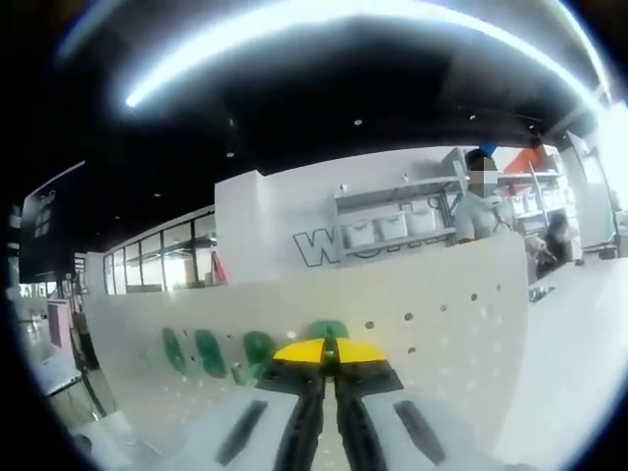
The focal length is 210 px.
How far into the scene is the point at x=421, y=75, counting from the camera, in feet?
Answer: That's 4.8 ft.
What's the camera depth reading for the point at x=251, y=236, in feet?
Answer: It's about 8.6 ft away.
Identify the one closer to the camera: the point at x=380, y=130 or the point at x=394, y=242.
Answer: That's the point at x=394, y=242.
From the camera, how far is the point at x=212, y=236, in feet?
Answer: Around 11.4 ft.
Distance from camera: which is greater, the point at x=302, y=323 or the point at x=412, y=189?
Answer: The more distant is the point at x=412, y=189.
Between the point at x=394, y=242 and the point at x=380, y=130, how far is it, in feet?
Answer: My estimate is 4.8 ft.
